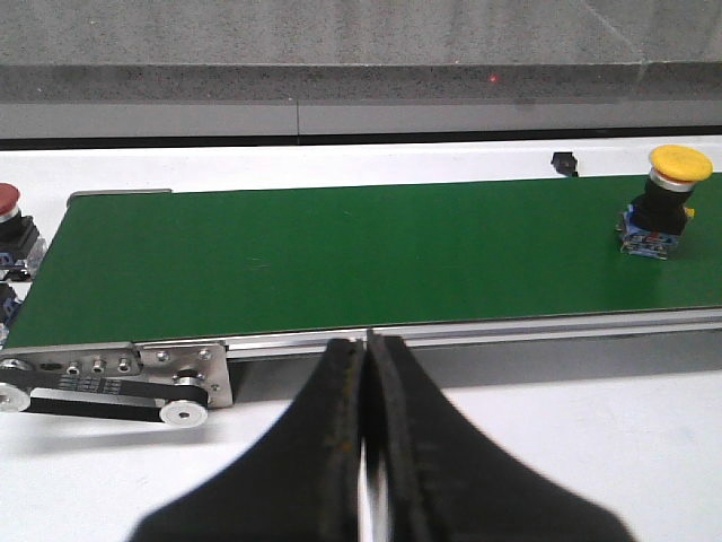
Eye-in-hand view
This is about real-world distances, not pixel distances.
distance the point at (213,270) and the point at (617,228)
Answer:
296 millimeters.
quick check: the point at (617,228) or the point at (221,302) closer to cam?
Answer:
The point at (221,302).
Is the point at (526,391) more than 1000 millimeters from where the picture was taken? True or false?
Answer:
False.
